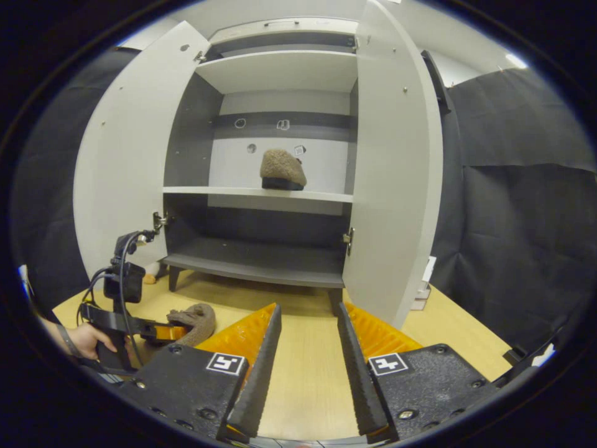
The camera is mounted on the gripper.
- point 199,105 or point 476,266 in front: point 199,105
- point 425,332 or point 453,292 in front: point 425,332
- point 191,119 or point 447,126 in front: point 191,119
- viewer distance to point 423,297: 46.7 centimetres
